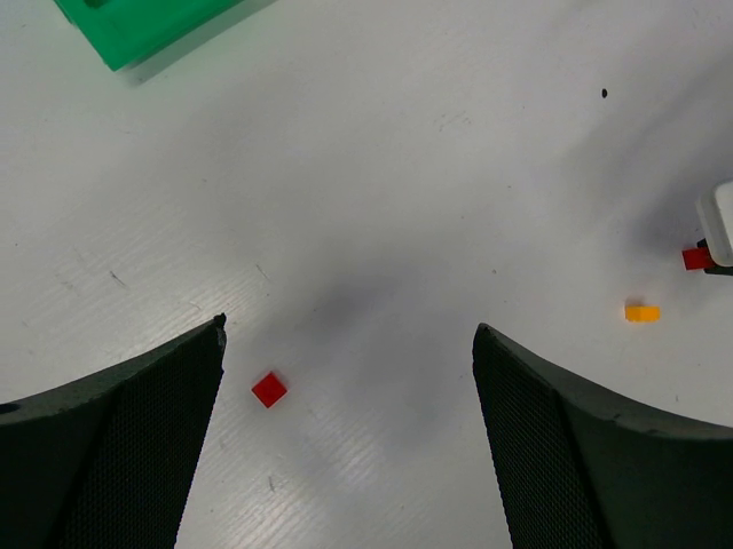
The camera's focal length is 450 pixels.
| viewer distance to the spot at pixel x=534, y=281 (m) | 0.328 |
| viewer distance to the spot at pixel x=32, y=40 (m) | 0.275 |
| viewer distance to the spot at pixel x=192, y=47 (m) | 0.294 |
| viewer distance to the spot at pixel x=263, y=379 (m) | 0.283 |
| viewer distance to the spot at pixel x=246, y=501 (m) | 0.276 |
